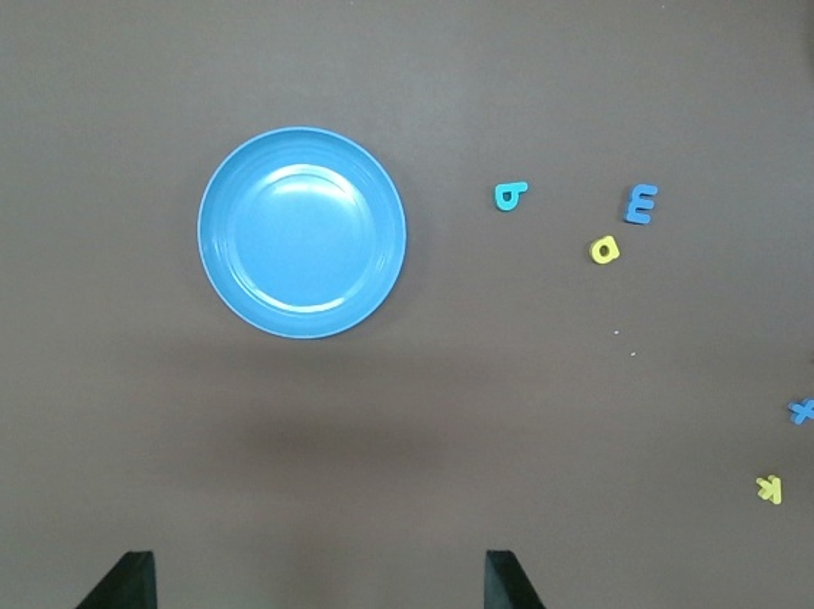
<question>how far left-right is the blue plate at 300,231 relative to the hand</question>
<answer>Left: 4.6 cm.</answer>
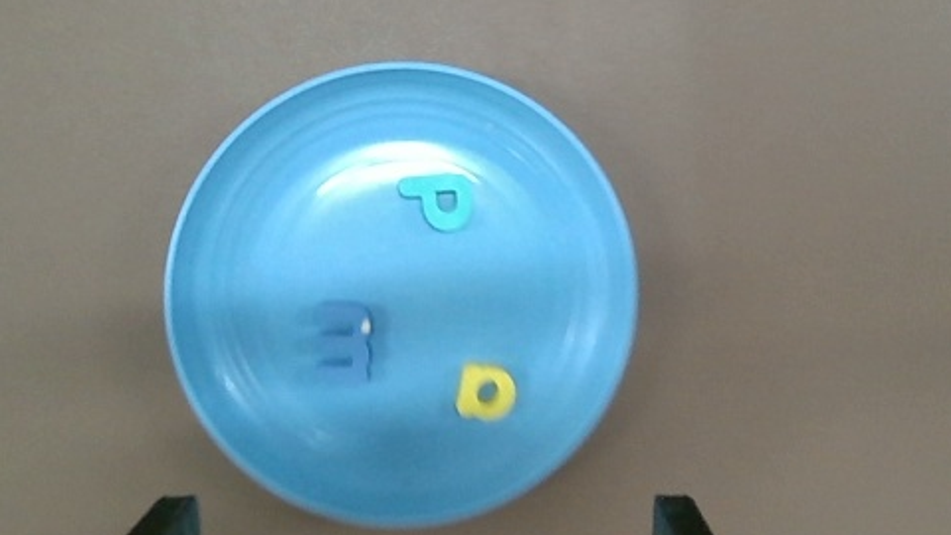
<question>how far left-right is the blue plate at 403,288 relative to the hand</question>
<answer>Left: 2.3 cm.</answer>
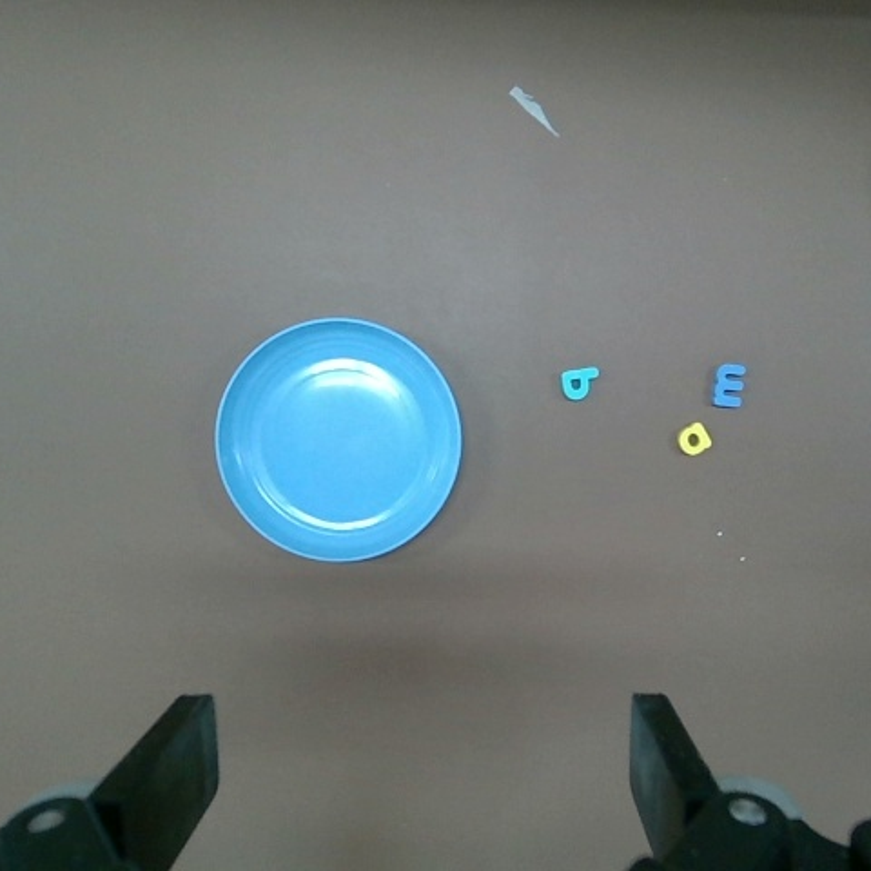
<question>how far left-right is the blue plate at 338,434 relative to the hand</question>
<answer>Left: 10.0 cm.</answer>
